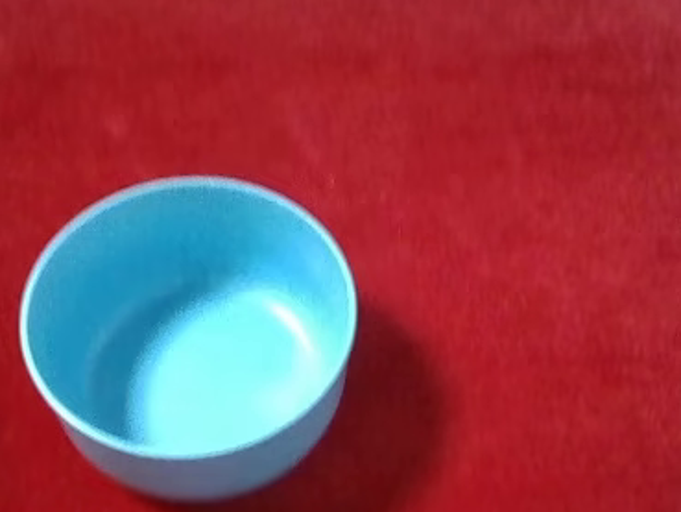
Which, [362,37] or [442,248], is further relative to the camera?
[362,37]

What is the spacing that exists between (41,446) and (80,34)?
0.710 ft

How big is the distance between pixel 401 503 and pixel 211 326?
0.335 feet

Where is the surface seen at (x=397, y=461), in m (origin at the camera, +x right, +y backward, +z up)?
(0.021, -0.405, -0.074)

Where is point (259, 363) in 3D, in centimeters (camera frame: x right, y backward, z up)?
(-3.1, -42.6, -4.1)

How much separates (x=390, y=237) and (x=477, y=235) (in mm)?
36

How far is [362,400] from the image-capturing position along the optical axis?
0.42m

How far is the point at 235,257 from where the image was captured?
0.44m

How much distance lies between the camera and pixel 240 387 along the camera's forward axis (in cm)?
41.9

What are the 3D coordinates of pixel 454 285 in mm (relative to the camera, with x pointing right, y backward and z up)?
(46, -451, -12)

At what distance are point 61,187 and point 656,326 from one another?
0.25m

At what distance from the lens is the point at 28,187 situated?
0.48 m

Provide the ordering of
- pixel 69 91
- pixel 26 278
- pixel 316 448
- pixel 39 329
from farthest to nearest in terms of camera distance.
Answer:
pixel 69 91
pixel 26 278
pixel 316 448
pixel 39 329

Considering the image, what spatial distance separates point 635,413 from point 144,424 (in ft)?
0.59

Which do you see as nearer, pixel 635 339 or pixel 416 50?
pixel 635 339

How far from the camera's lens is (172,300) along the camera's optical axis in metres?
0.44

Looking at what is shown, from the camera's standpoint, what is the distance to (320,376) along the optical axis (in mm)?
422

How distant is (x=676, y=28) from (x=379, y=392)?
0.795 ft

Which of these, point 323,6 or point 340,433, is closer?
point 340,433

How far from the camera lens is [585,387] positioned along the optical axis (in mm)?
425

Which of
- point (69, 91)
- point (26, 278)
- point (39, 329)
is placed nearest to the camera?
point (39, 329)

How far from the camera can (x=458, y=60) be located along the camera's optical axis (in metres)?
0.53

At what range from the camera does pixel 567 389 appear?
0.42m
